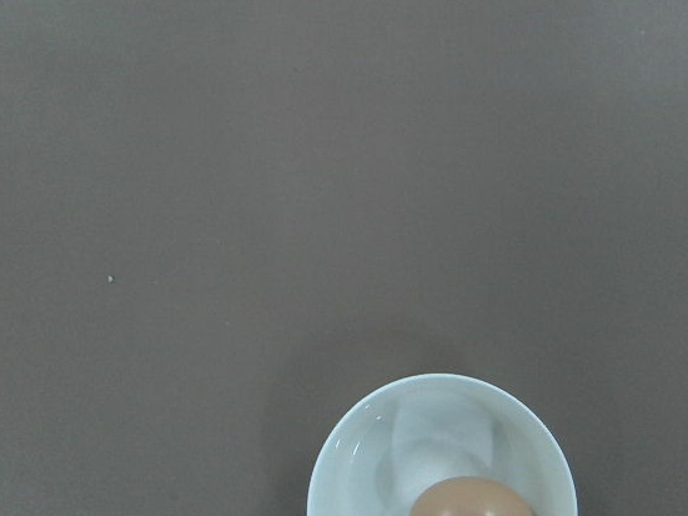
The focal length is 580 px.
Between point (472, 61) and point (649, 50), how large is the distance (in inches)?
4.06

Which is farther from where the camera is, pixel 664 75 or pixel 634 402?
pixel 664 75

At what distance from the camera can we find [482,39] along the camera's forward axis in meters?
0.33

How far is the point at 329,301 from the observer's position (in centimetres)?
31.5

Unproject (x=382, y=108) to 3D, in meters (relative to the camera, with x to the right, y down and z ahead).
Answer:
(0.022, -0.085, 0.327)

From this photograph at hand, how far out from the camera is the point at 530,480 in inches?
11.16

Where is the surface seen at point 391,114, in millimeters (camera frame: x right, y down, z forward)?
(27, -81, 326)

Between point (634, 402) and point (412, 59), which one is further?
point (412, 59)

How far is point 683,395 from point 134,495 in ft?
0.96

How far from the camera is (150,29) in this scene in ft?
1.11

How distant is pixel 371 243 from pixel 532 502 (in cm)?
15.3

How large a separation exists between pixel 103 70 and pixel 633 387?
1.121ft

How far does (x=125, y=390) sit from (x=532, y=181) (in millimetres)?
247

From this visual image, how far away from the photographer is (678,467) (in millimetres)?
298

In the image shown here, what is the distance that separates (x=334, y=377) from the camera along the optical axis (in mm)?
310

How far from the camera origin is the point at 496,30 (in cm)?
33.0

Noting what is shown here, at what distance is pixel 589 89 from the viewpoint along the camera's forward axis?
0.33m

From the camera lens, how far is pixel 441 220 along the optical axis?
31.8cm

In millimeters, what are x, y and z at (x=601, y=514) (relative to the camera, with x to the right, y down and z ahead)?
(133, 132, 296)

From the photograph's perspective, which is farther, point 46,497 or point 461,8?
point 461,8

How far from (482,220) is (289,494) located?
0.18 metres
